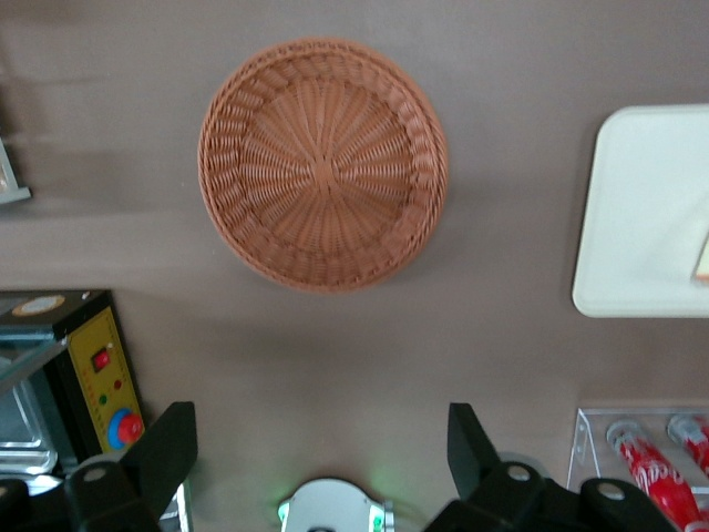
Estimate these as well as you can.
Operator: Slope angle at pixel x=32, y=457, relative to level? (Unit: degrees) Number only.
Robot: 20
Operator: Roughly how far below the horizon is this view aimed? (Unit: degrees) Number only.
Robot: 69
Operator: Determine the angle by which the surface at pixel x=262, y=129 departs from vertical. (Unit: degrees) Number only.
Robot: 89
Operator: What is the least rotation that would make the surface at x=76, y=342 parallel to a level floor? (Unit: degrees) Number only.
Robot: 88
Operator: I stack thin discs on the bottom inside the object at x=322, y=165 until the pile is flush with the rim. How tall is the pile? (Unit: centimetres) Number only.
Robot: 4.5
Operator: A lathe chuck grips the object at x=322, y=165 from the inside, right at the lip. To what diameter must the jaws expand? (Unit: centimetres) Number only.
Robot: 27.4
